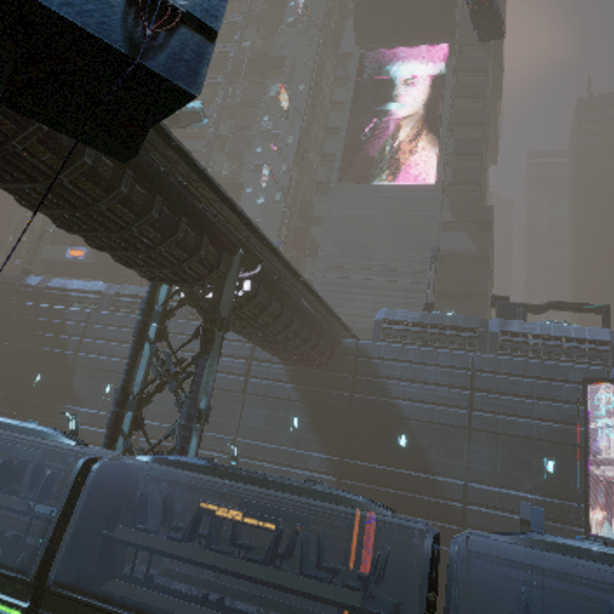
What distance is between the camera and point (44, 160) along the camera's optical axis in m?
11.1

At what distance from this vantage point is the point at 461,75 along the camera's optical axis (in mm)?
49895

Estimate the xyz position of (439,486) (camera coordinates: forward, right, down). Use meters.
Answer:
(27.68, 6.13, 8.10)

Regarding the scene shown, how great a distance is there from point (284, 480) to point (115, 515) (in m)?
4.80

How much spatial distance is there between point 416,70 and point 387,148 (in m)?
10.5

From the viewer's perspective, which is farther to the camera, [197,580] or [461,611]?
[461,611]

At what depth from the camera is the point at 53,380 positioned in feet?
119

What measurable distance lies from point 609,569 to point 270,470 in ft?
50.7

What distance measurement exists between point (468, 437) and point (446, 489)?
8.69 ft

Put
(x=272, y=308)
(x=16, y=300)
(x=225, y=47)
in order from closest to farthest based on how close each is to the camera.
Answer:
(x=272, y=308) < (x=16, y=300) < (x=225, y=47)

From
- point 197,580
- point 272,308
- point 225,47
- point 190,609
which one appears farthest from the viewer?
point 225,47

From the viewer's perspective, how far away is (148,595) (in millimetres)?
12553

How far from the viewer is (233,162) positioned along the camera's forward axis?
5252 cm

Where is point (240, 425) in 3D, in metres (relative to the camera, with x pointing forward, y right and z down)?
(31.63, -3.67, 6.18)

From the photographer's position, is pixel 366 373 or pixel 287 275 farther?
pixel 366 373

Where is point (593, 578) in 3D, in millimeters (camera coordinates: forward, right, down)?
(25066, 11766, 10873)

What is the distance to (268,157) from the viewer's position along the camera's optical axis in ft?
168

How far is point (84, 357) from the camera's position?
3572 centimetres

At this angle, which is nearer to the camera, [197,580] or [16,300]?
[197,580]

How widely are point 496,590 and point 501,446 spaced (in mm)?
5860

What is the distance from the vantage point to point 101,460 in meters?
14.2

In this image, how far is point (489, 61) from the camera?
49.1m

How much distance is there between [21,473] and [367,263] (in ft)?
103
